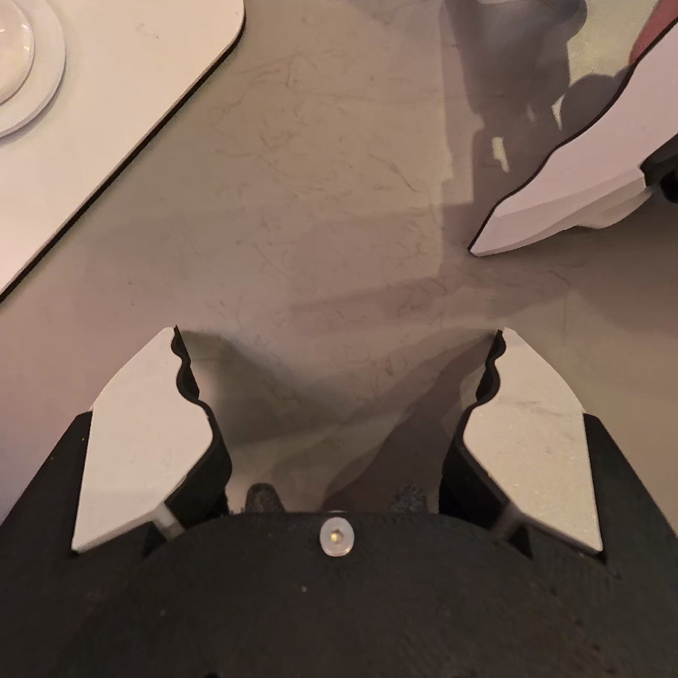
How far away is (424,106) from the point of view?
141 millimetres

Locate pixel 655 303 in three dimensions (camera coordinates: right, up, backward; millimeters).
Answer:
(150, 17, -134)

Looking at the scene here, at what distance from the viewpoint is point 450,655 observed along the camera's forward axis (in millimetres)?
38

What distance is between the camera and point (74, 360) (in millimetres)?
132

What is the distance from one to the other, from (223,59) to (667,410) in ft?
0.890

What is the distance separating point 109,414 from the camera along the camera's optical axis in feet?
0.249

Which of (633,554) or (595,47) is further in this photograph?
(595,47)

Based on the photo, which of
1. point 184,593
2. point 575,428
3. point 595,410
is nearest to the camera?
point 184,593

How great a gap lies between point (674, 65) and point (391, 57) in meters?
0.113

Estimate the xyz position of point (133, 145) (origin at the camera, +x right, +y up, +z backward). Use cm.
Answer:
(-9.8, 9.2, -13.5)

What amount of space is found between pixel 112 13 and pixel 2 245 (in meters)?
0.125

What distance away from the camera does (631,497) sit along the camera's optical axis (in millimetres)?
58

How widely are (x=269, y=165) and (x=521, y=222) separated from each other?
11.6cm

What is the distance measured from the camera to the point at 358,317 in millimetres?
134

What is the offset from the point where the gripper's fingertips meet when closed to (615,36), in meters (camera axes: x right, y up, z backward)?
(0.139, 0.142, -0.001)

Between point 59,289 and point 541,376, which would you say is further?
point 59,289

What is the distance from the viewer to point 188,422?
0.074 m

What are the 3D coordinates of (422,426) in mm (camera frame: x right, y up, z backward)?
(38, -40, -130)

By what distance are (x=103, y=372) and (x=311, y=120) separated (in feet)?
0.512

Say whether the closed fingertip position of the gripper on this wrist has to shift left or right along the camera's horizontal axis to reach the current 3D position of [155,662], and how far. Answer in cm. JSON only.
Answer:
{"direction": "left", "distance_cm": 2.4}

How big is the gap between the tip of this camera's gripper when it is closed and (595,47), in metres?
0.188

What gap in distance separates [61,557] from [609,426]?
190mm

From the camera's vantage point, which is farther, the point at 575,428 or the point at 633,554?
the point at 575,428

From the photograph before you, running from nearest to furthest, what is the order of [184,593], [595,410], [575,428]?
1. [184,593]
2. [575,428]
3. [595,410]

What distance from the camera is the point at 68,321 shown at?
0.133 m

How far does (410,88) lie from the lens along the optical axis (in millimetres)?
142

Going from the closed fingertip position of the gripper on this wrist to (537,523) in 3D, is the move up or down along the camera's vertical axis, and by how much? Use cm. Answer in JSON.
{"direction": "down", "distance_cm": 4.6}
